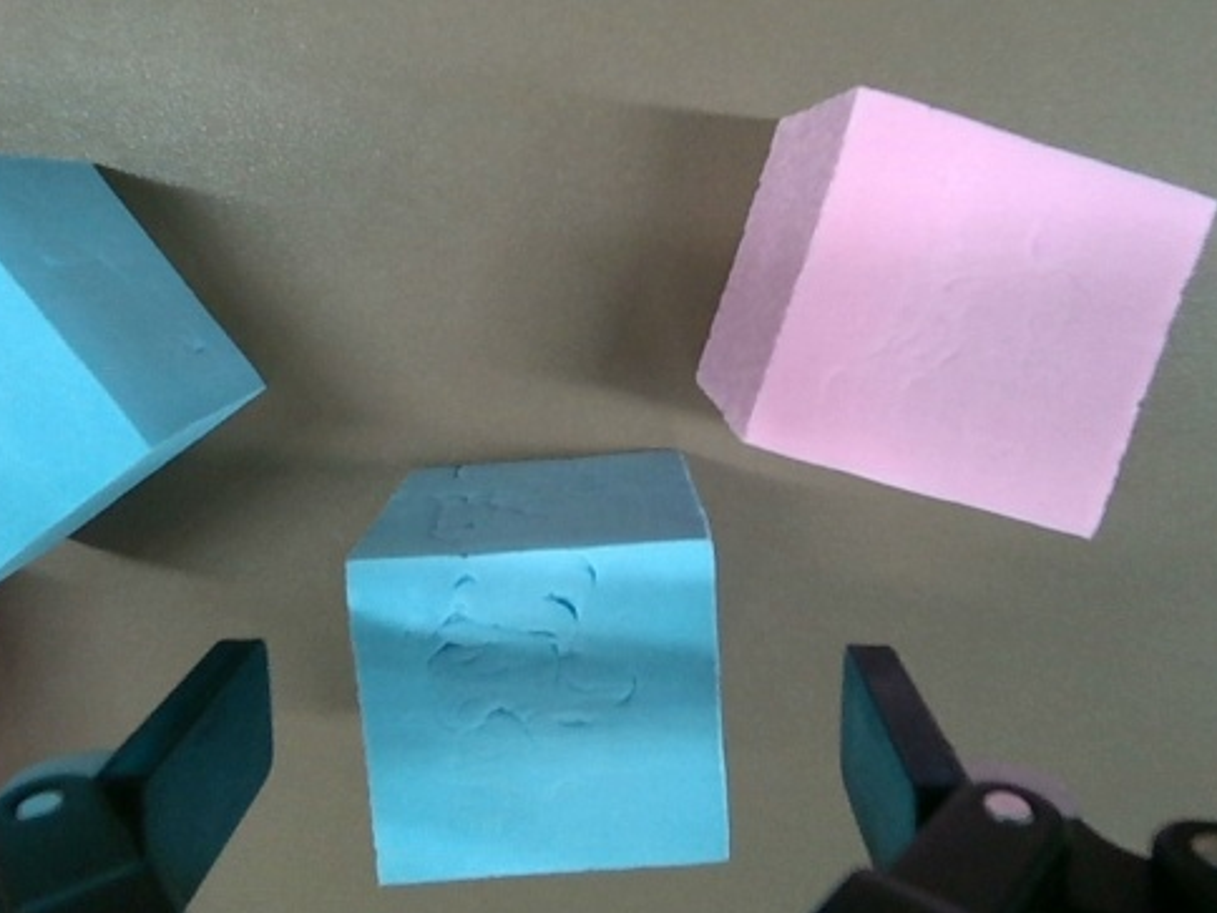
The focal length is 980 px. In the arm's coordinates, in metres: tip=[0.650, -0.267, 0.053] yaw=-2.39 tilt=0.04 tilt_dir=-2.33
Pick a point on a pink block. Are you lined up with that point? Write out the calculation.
Pink block: pixel (961, 308)
Going straight down, the gripper lands at: (555, 699)
Error right in the image ≈ 0.067 m
Error up in the image ≈ 0.066 m
Image right, in the arm's axes = (cos(yaw), sin(yaw)) = (cos(-2.39), sin(-2.39)) = (-0.731, -0.683)
Image up, in the arm's axes = (-sin(yaw), cos(yaw)) = (0.683, -0.731)
Move = error right × image right + error up × image up = 0.067 × (-0.731, -0.683) + 0.066 × (0.683, -0.731) = (-0.004, -0.094) m
Goal = tip + move = (0.650, -0.267) + (-0.004, -0.094) = (0.646, -0.361) m
Distance to move = √((-0.004)² + (-0.094)²) = 0.094 m
Lined up (within 0.02 m)? 0.094 ≥ 0.02, so no
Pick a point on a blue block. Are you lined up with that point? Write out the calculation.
Blue block: pixel (539, 660)
Going straight down, the gripper lands at: (555, 699)
Error right in the image ≈ -0.002 m
Error up in the image ≈ 0.009 m
Image right, in the arm's axes = (cos(yaw), sin(yaw)) = (cos(-2.39), sin(-2.39)) = (-0.731, -0.683)
Image up, in the arm's axes = (-sin(yaw), cos(yaw)) = (0.683, -0.731)
Move = error right × image right + error up × image up = -0.002 × (-0.731, -0.683) + 0.009 × (0.683, -0.731) = (0.008, -0.005) m
Goal = tip + move = (0.650, -0.267) + (0.008, -0.005) = (0.658, -0.272) m
Distance to move = √(0.008² + (-0.005)²) = 0.009 m
Lined up (within 0.02 m)? 0.009 < 0.02, so yes
